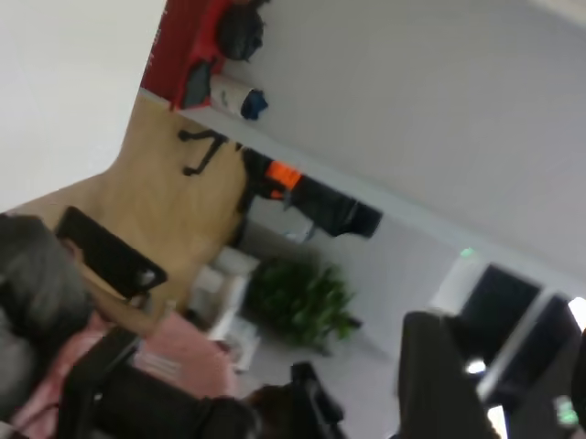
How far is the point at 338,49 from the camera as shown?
4.630 feet

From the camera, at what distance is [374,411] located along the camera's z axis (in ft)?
16.23

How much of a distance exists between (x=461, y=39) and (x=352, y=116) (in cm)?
31.4

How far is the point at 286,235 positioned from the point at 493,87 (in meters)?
3.42

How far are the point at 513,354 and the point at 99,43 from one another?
4.48 metres

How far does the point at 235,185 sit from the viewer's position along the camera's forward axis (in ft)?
13.39

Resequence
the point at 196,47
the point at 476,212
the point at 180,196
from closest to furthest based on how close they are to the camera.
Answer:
the point at 196,47
the point at 476,212
the point at 180,196

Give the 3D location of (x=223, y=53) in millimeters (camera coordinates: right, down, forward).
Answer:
(-188, -433, 1409)

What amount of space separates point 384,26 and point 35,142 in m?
0.99

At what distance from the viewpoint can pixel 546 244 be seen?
1432 millimetres

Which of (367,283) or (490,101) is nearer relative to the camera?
(490,101)

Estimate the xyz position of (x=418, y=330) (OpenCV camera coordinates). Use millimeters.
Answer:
(24, 21, 114)

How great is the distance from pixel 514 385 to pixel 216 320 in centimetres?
245.7

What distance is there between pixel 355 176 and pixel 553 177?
0.49 m

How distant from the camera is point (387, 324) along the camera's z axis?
463.2 centimetres

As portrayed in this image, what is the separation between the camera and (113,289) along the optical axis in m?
1.87

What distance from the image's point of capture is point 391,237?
429.8cm

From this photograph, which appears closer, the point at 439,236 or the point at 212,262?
the point at 439,236

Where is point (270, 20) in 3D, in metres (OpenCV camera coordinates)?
(-0.072, -0.523, 1.433)

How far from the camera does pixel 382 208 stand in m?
1.53

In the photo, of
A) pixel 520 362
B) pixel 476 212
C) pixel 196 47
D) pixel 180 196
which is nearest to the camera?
pixel 196 47

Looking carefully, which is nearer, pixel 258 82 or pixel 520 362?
pixel 258 82

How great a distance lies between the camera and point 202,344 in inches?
75.90
